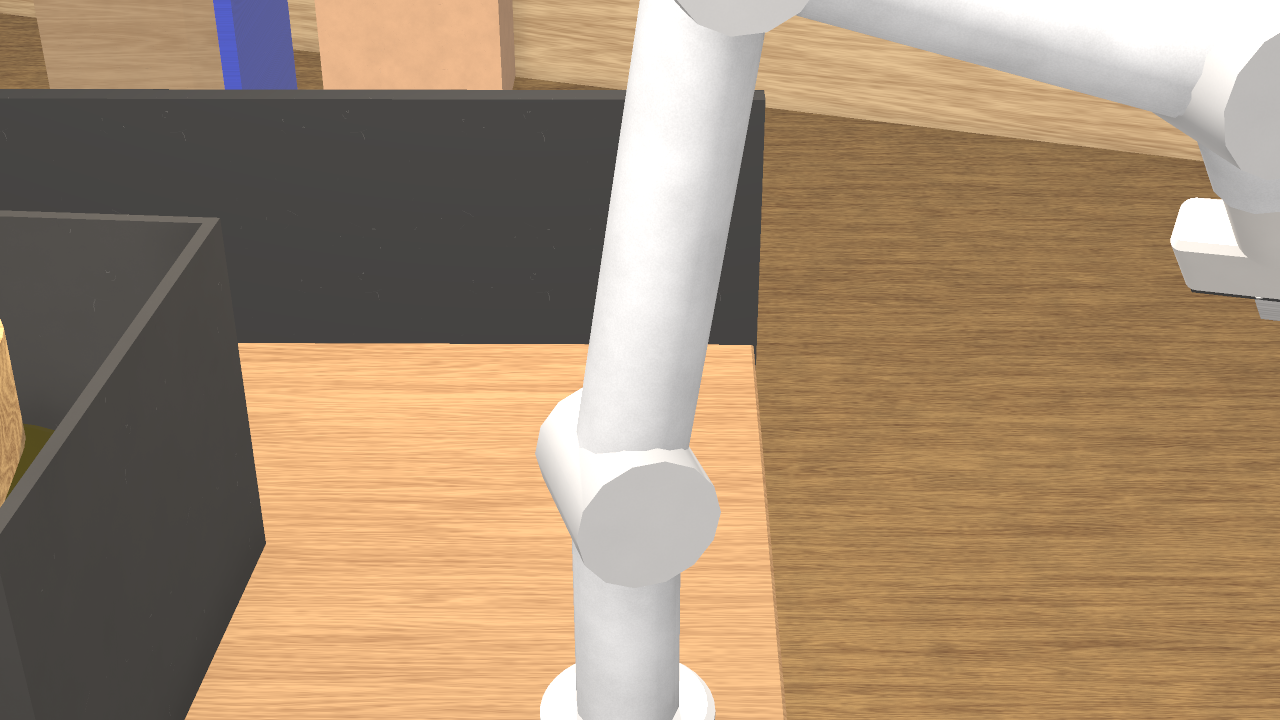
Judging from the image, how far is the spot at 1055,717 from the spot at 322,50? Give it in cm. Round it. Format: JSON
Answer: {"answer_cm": 238}
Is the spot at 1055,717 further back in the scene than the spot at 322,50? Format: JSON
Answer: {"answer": false}
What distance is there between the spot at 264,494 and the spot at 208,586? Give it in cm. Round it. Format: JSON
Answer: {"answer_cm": 16}
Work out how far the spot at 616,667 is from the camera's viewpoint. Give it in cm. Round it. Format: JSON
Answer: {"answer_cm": 82}
